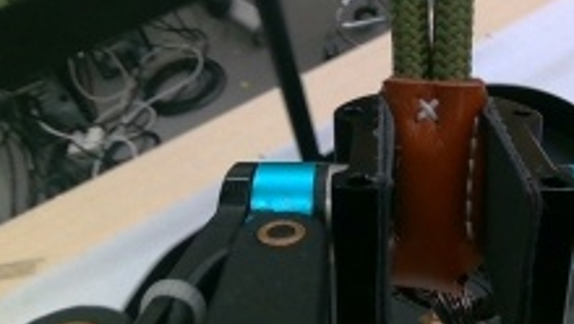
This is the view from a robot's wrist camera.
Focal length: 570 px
Which is the more faraway one, pixel (142,249) or pixel (280,257)?
pixel (142,249)
Relative to the camera, is pixel (32,79) farther off than pixel (82,173)? Answer yes or no.
no
Please tell me the depth of pixel (478,226) as seen from the camera.
9.2 cm
I need to know: is pixel (442,267) nearer the camera than pixel (217,40) is? Answer yes or no.
yes
